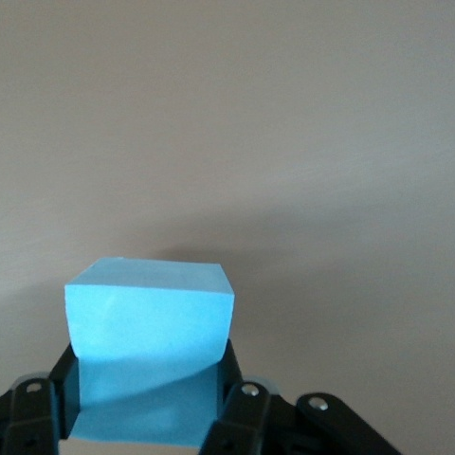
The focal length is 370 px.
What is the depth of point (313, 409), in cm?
10.5
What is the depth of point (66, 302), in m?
0.134
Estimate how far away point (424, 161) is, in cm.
29.1
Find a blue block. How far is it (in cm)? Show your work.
Location: (149, 321)
Endpoints: (73, 347), (221, 355)
Apparent size = √((221 - 73)² + (355 - 347)²) = 148 px
Actual size ≈ 5.5 cm
Distance from the camera = focal length × actual size / apparent size = 370 × 5.5 / 148 = 13.8 cm
